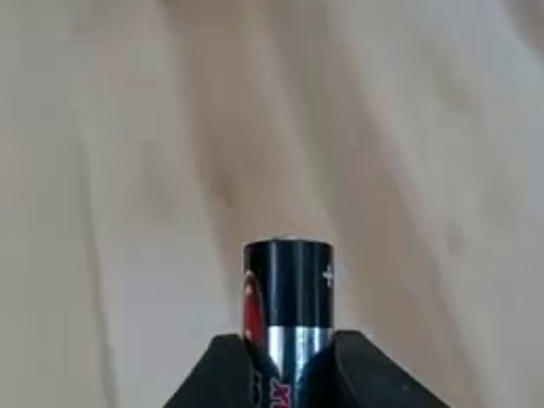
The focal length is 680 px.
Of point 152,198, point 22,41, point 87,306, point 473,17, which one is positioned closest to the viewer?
point 87,306

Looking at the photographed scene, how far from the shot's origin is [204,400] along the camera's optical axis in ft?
0.260

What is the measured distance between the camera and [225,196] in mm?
264

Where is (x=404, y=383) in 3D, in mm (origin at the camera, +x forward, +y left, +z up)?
(86, -16, -22)

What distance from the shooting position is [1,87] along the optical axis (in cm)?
27.6

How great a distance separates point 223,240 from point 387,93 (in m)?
0.110

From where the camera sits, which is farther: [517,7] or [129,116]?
[517,7]

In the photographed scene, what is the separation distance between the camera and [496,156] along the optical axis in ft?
0.994

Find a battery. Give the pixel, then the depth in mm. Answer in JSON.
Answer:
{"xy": [284, 396], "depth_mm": 93}

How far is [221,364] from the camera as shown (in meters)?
0.091

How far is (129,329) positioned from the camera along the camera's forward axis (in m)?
0.225

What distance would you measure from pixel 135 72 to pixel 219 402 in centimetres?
23.5

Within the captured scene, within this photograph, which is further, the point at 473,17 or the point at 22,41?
the point at 473,17

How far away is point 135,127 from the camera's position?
27.6 cm

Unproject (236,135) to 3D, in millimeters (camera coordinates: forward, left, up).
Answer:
(283, 16, 28)

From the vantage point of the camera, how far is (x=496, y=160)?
0.301 meters

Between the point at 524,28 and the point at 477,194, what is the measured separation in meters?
0.114

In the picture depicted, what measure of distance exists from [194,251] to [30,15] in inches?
5.50
